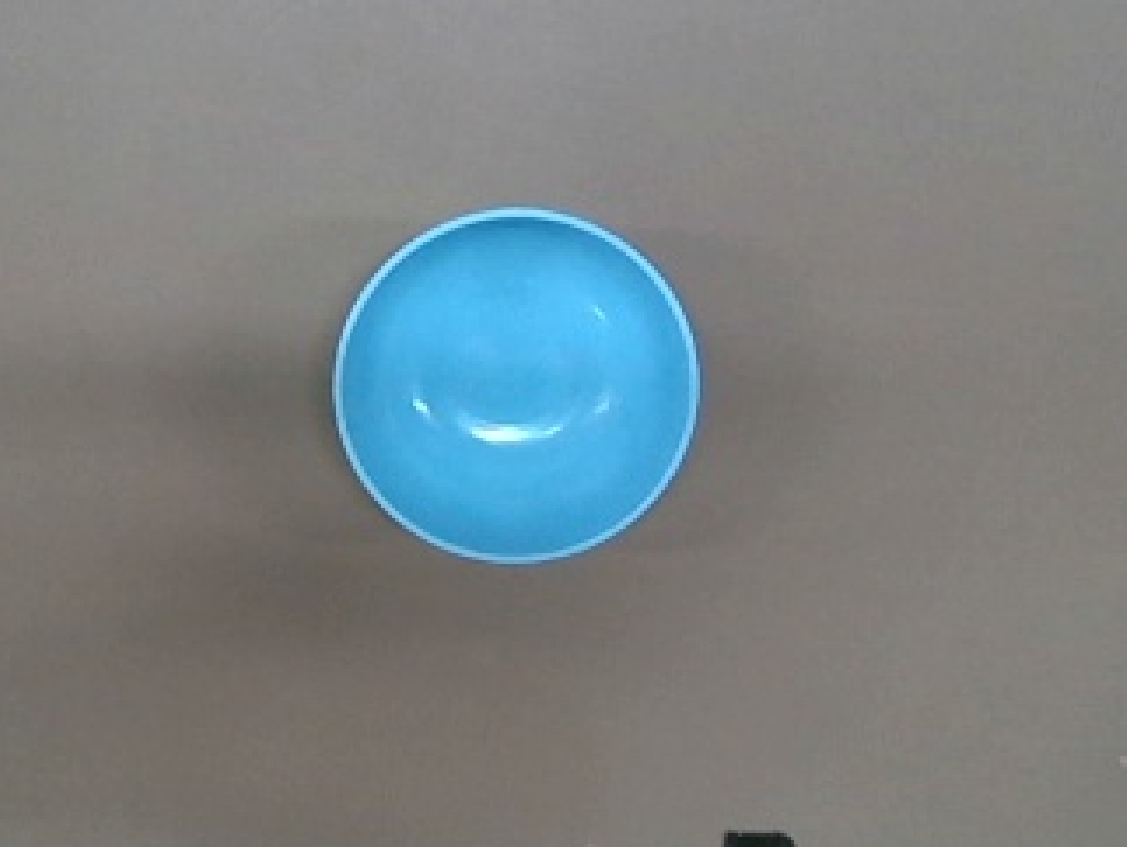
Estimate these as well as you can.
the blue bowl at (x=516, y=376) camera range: 55.0 centimetres
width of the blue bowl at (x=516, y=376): 14.0 centimetres
